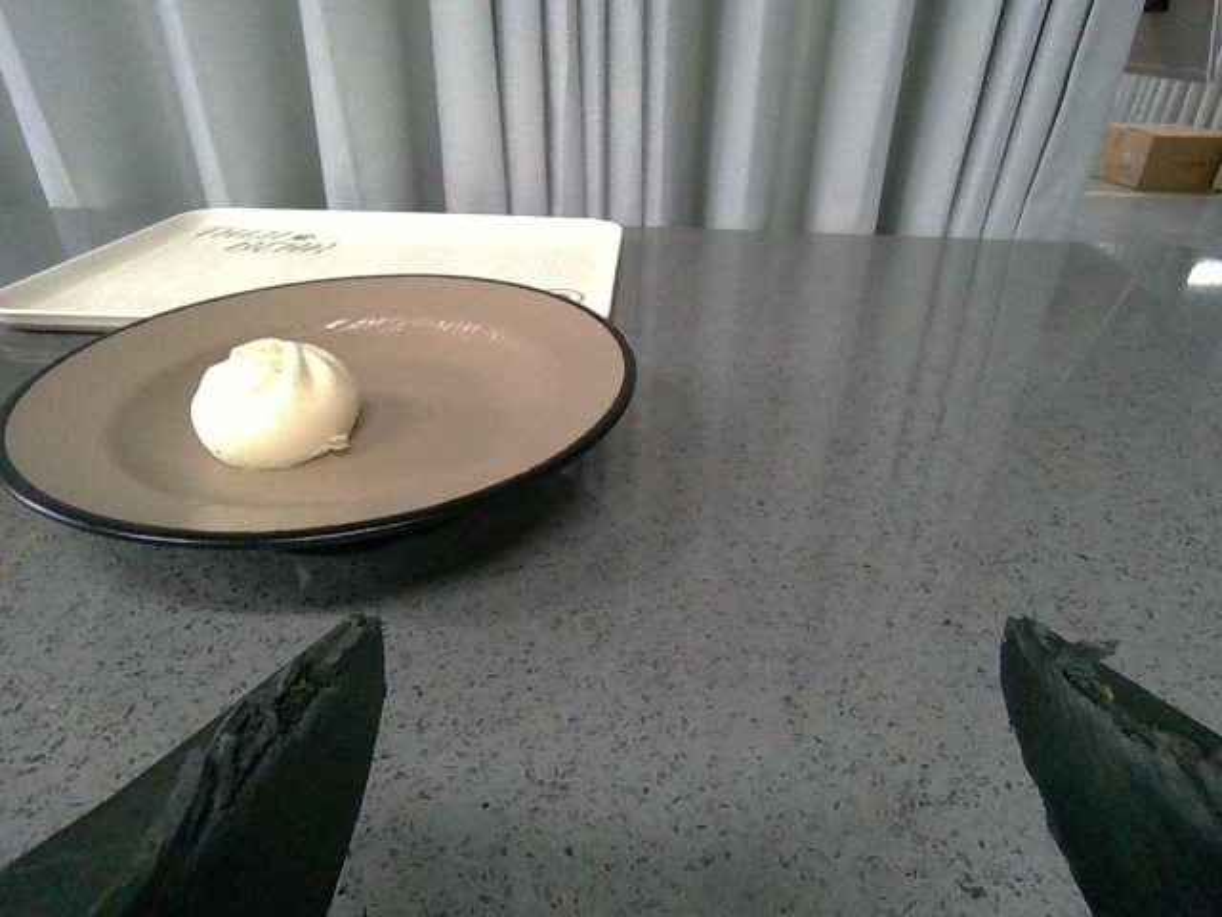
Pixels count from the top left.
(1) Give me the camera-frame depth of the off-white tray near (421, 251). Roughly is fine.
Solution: ~61cm
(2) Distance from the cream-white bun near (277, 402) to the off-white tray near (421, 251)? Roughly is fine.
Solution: ~38cm
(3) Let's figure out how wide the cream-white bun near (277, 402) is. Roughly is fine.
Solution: ~6cm
